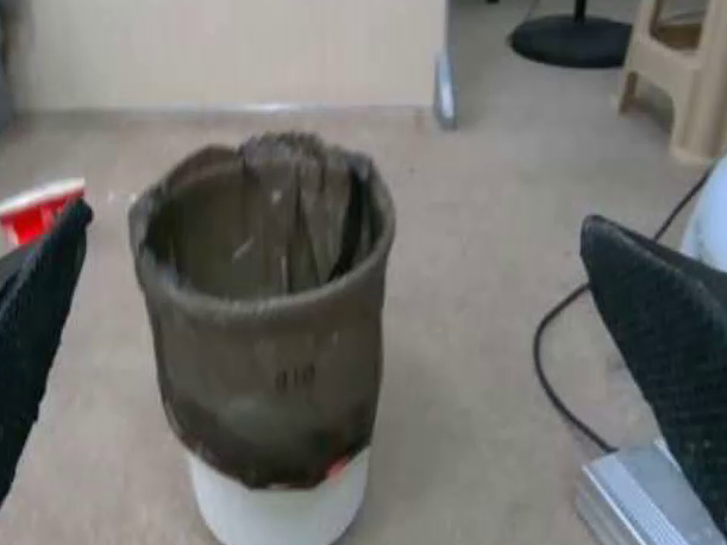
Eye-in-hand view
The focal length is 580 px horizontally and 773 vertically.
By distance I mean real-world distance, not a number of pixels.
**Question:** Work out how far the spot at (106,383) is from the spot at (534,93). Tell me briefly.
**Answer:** roughly 125.6 centimeters

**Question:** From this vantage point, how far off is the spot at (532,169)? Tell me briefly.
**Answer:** 124.4 centimeters or so.

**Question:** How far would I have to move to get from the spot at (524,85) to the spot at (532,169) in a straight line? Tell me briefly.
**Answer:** About 46.7 centimeters.

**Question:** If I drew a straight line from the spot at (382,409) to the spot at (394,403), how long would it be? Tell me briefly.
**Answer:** Best guess: 1.7 centimeters.

